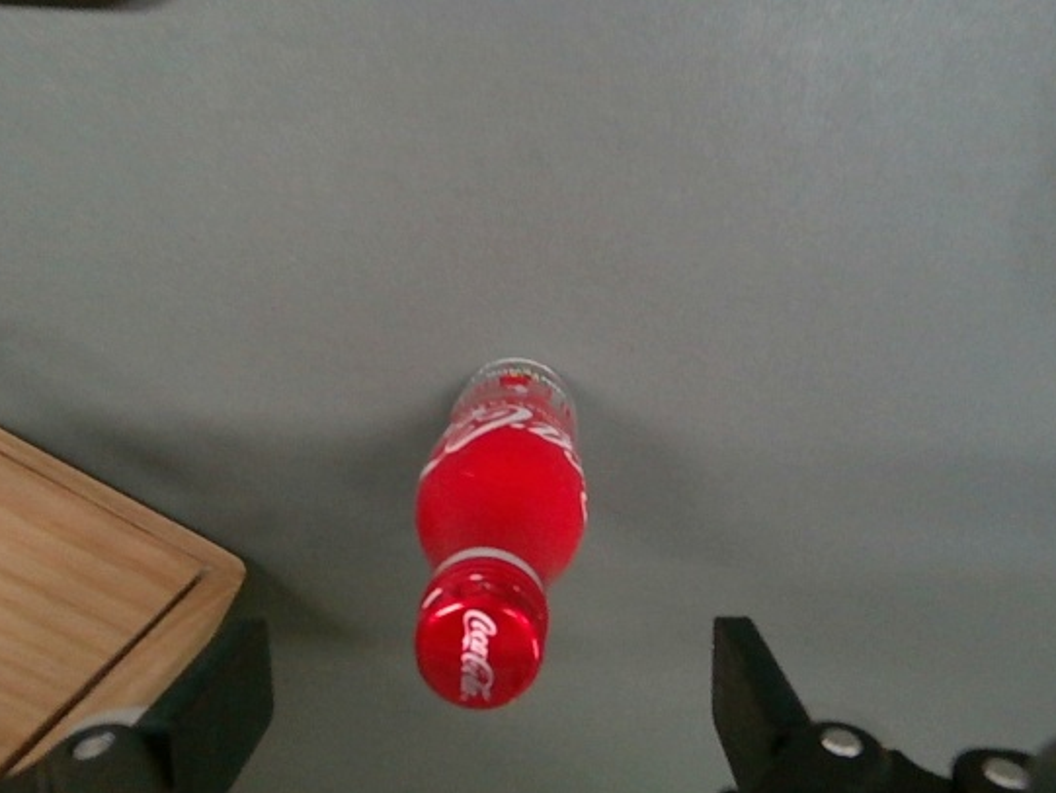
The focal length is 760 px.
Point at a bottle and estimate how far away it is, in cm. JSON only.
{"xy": [502, 489], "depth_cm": 20.3}
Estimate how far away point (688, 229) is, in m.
0.32
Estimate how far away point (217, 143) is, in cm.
31.1
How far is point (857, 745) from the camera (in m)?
0.09
